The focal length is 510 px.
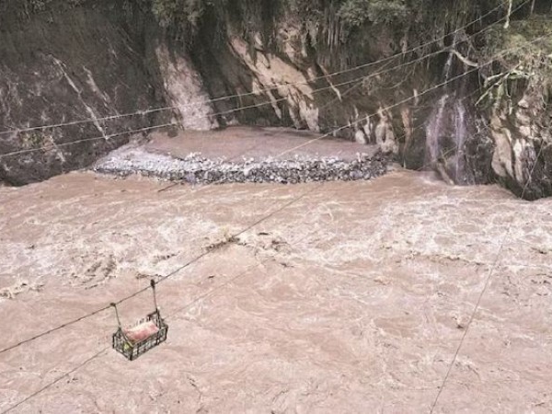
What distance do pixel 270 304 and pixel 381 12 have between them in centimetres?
610

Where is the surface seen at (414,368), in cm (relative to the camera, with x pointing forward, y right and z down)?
(633, 170, 198)

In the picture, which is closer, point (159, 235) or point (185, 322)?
point (185, 322)

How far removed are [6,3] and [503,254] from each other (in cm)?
1133

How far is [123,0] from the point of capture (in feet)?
41.7

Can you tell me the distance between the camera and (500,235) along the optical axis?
28.1ft

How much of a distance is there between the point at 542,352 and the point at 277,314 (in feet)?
11.2

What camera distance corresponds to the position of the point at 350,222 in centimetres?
938

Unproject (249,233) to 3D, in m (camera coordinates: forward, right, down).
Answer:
(9.22, -0.47, 0.47)

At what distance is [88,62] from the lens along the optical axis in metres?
12.6

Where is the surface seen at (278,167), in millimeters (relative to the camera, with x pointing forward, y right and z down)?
(11418, 49, -869)

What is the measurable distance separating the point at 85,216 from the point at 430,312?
675cm

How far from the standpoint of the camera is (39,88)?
11929 millimetres

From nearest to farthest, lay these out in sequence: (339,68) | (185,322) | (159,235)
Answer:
(185,322)
(159,235)
(339,68)

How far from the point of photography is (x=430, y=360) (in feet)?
21.1

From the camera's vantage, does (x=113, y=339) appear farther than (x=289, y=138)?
No

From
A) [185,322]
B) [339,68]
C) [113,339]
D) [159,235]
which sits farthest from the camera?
[339,68]

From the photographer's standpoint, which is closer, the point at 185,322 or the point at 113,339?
the point at 113,339

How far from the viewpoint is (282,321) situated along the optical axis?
23.4 ft

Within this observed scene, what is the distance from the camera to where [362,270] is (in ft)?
26.5

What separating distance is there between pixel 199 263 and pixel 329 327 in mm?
2574

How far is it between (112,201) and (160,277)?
129 inches

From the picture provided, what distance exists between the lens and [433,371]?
20.6 ft
